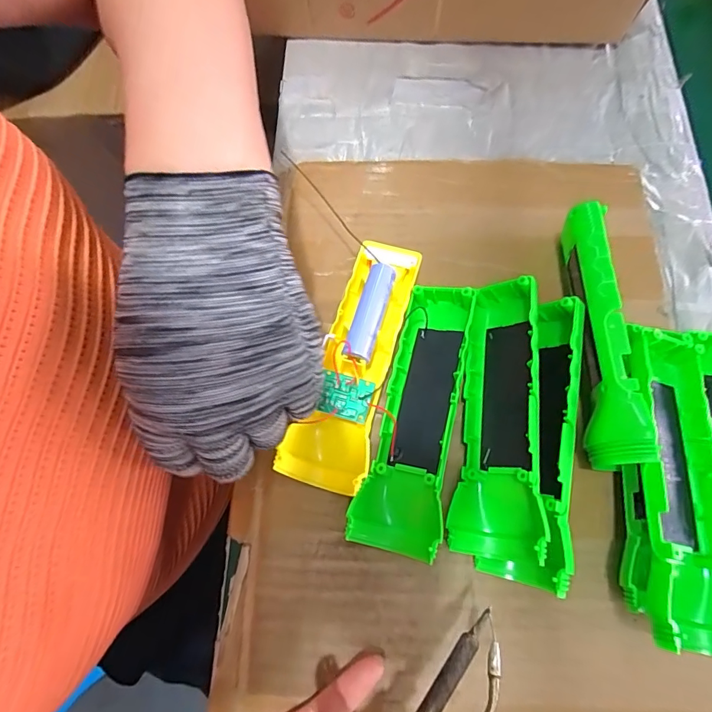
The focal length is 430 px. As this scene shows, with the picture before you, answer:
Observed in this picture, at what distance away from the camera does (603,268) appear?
0.823 ft

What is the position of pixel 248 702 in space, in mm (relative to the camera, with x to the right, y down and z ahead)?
(-57, 184, 226)

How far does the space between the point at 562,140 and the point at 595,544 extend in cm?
29.5

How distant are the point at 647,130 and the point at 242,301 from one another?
1.179 feet

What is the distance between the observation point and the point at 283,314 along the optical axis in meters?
0.19

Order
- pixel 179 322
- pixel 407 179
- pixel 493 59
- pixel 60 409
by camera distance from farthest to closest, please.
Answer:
1. pixel 493 59
2. pixel 407 179
3. pixel 60 409
4. pixel 179 322

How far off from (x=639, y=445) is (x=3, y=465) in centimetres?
29.1

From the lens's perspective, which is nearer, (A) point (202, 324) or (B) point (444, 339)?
(A) point (202, 324)

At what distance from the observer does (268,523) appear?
254mm

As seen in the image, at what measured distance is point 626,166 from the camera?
32.1 centimetres

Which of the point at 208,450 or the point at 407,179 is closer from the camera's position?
the point at 208,450

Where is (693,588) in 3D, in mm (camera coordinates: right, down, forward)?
(172, 118, 217)

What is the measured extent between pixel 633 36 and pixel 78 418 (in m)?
0.50

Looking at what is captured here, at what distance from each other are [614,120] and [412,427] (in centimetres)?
30.8

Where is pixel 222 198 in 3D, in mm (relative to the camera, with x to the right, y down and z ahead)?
(-56, -66, 179)

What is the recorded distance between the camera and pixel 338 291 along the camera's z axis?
0.990ft

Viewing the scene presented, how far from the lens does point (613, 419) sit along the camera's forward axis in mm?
227

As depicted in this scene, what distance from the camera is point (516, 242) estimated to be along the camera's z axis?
0.31 meters

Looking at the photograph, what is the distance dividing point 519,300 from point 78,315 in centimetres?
24.9

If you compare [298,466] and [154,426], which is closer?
[154,426]

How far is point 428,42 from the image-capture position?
37.5cm

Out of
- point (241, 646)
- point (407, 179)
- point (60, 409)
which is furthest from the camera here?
point (407, 179)

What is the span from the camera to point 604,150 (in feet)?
1.09
